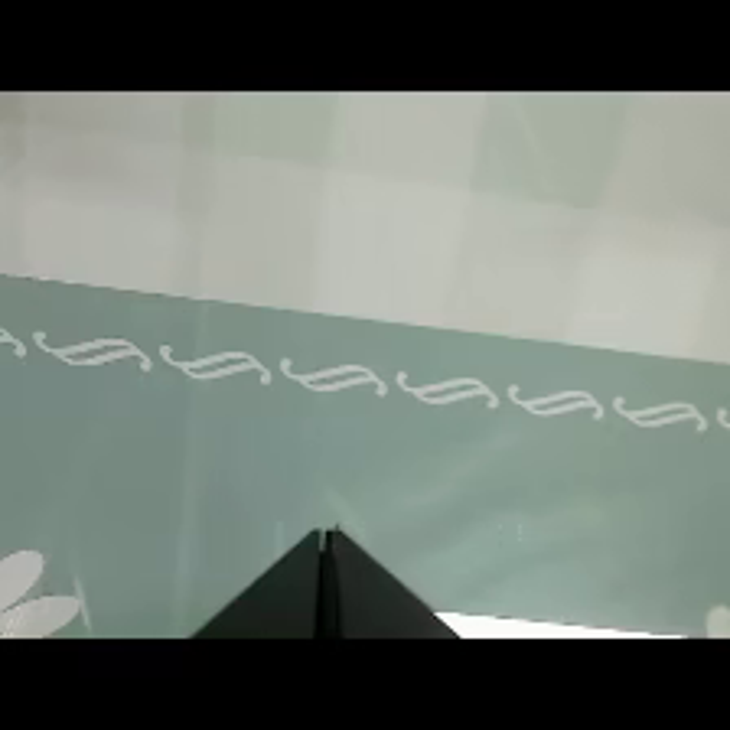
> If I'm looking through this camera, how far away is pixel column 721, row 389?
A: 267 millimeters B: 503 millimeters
A
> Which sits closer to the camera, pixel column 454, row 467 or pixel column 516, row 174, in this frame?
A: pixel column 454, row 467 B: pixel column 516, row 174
B
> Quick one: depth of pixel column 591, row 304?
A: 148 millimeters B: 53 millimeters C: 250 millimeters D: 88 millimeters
C
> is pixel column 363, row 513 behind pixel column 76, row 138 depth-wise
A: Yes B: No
A
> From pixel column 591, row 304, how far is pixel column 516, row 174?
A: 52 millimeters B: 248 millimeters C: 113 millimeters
A
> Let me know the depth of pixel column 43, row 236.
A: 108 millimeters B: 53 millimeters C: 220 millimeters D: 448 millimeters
C
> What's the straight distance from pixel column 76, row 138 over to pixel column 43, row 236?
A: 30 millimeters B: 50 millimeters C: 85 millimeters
A
